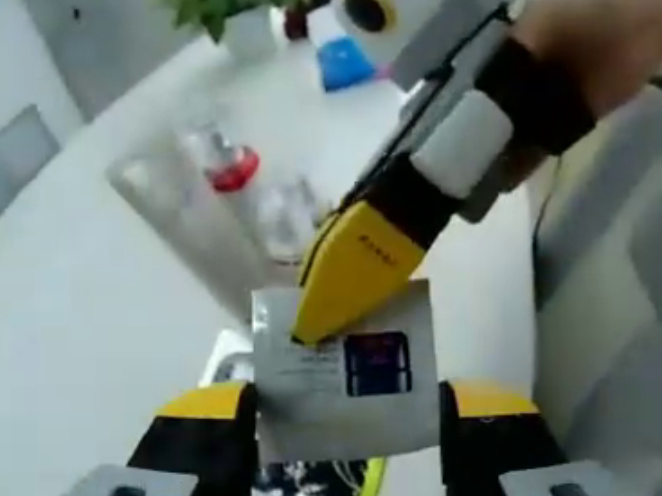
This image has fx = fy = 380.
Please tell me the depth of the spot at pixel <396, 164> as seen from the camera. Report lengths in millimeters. approx. 114 millimeters
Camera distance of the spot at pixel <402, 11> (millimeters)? approx. 131 millimeters
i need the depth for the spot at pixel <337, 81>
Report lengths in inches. approx. 22.7 inches
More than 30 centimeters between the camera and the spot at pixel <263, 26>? yep
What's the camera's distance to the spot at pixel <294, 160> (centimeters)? approx. 47.3 centimeters
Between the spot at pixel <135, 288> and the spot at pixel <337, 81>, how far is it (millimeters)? approx. 434 millimeters
